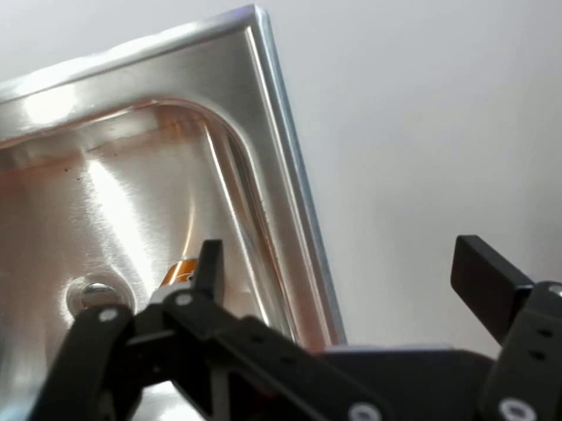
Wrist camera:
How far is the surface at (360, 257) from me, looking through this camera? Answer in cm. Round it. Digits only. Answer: 29
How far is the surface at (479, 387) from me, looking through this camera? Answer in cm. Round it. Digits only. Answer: 9
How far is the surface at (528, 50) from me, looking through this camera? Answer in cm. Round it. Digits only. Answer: 25
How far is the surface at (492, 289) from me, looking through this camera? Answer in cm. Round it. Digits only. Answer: 14
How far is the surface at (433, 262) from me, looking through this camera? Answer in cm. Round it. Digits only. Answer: 29
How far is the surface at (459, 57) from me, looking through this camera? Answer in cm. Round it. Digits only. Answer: 25
